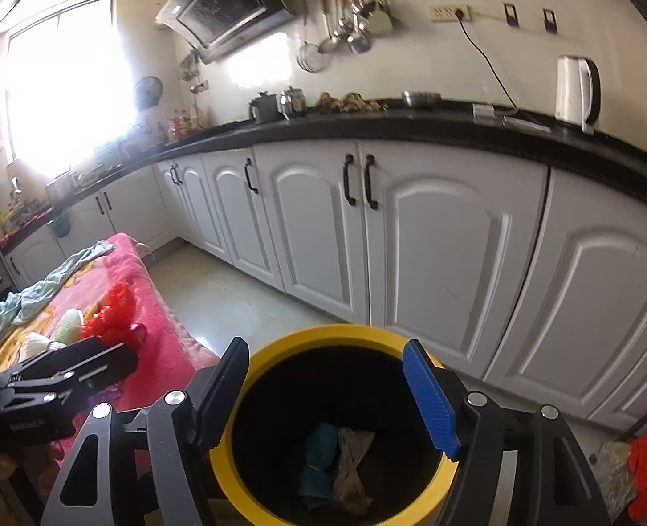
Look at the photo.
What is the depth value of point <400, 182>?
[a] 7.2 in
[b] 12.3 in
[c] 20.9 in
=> [c]
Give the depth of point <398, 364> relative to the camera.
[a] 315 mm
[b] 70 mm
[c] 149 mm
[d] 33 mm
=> [a]
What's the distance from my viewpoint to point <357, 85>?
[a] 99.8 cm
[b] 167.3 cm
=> [a]
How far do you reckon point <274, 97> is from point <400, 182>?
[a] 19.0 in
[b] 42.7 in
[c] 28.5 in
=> [b]
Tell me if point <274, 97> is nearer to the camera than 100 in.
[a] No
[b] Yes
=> [b]
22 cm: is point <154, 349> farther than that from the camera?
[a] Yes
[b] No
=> [a]
